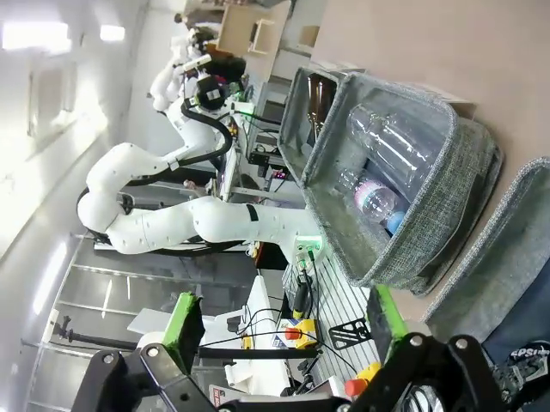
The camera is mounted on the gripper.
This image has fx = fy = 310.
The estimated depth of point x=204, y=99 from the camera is seven hundred eighty-three millimetres.
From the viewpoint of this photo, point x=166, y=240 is eight hundred thirty-three millimetres away.
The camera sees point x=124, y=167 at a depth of eight hundred twenty-three millimetres.
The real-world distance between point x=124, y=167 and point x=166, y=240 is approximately two hundred forty-five millimetres.
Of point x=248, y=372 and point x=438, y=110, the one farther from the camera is point x=248, y=372.
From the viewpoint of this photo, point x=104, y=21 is two thousand seven hundred eighty-one millimetres away.
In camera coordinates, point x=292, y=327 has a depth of nine hundred eighty-five millimetres.
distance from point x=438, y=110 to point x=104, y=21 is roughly three thousand nine hundred thirty-five millimetres
